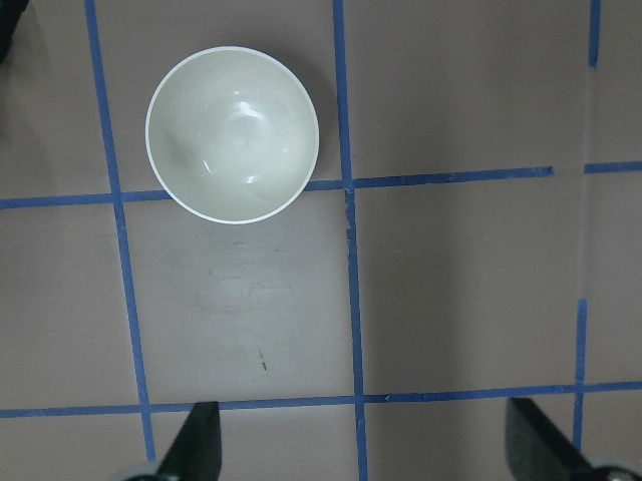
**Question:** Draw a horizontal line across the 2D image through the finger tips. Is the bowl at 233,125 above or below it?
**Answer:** The bowl at 233,125 appears above the finger tips in the 2D image.

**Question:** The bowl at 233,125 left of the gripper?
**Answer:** Yes

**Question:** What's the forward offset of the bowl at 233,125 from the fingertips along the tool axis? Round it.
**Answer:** The bowl at 233,125: 32 cm.

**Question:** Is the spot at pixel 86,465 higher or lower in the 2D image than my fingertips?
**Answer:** In the 2D image, the spot at pixel 86,465 appears lower than the fingertips.

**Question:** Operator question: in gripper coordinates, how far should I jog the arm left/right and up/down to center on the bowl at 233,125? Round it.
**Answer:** The gripper should go 11 cm to the left and 14 cm up.

